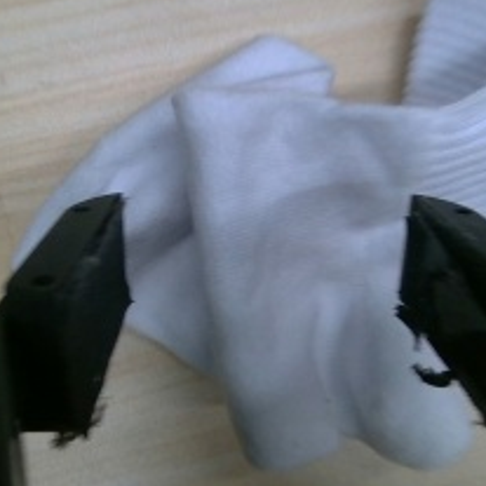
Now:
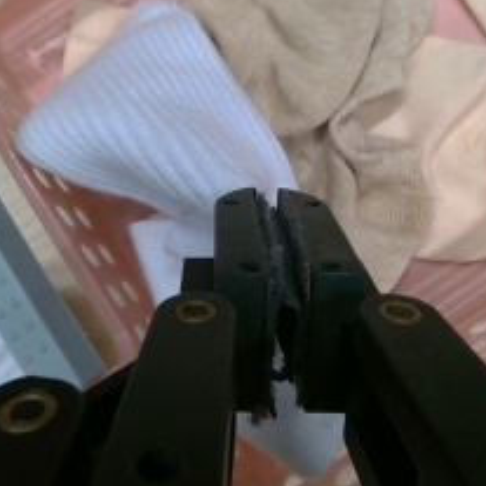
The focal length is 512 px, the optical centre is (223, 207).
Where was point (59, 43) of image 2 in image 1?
out of view
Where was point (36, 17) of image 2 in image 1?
out of view
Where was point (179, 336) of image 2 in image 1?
on the gripper
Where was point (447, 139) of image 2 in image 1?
out of view
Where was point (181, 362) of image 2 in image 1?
on the gripper
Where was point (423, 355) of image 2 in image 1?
on the gripper
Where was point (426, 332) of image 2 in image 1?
on the gripper
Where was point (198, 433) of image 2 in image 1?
on the gripper
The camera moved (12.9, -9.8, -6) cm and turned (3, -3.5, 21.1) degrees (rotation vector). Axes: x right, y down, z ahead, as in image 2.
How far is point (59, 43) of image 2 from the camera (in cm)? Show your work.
Same point in image 1: out of view, so can't triangulate
Depth by eye ≈ 20.5 cm
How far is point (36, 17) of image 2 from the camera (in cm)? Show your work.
Same point in image 1: out of view, so can't triangulate
Depth by eye ≈ 20.3 cm
